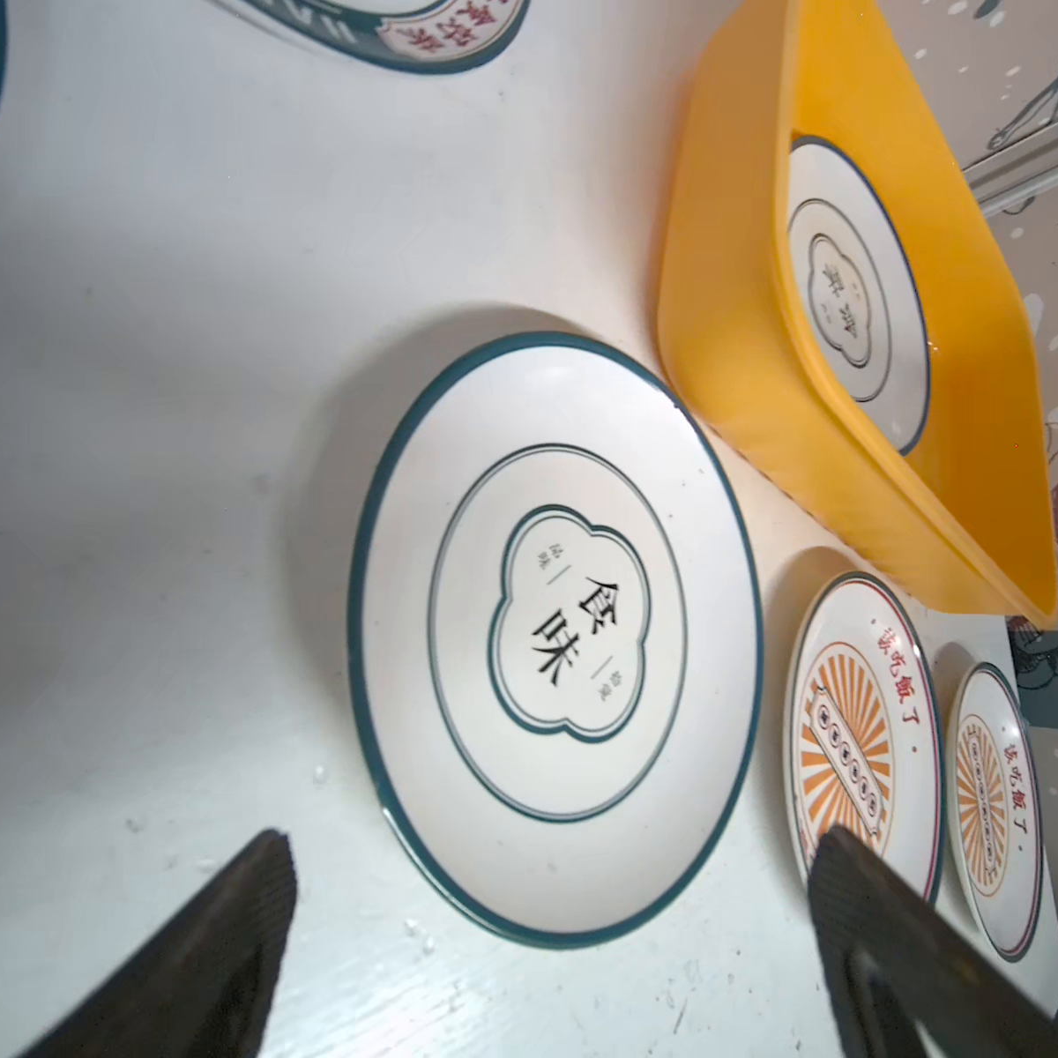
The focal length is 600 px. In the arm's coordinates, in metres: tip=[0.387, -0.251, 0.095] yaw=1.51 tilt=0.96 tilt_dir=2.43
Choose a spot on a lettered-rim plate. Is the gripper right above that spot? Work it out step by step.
Lettered-rim plate: at (549, 545)
Going straight down, the gripper lands at: (340, 791)
Error right in the picture ≈ 0.068 m
Error up in the picture ≈ 0.068 m
Picture right, in the arm's axes = (cos(yaw), sin(yaw)) = (cos(1.51), sin(1.51)) = (0.061, 0.998)
Picture up, in the arm's axes = (-sin(yaw), cos(yaw)) = (-0.998, 0.061)
Move = error right × picture right + error up × picture up = 0.068 × (0.061, 0.998) + 0.068 × (-0.998, 0.061) = (-0.064, 0.072) m
Target = tip + move = (0.387, -0.251) + (-0.064, 0.072) = (0.323, -0.179) m
Distance to move = √((-0.064)² + 0.072²) = 0.096 m
Lined up (within 0.02 m)? 0.096 ≥ 0.02, so no
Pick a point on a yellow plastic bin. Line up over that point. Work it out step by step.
Yellow plastic bin: at (961, 538)
Going straight down, the gripper lands at: (340, 791)
Error right in the picture ≈ 0.252 m
Error up in the picture ≈ 0.082 m
Picture right, in the arm's axes = (cos(yaw), sin(yaw)) = (cos(1.51), sin(1.51)) = (0.061, 0.998)
Picture up, in the arm's axes = (-sin(yaw), cos(yaw)) = (-0.998, 0.061)
Move = error right × picture right + error up × picture up = 0.252 × (0.061, 0.998) + 0.082 × (-0.998, 0.061) = (-0.066, 0.256) m
Target = tip + move = (0.387, -0.251) + (-0.066, 0.256) = (0.321, 0.005) m
Distance to move = √((-0.066)² + 0.256²) = 0.264 m
Lined up before moving (within 0.02 m)? 0.264 ≥ 0.02, so no
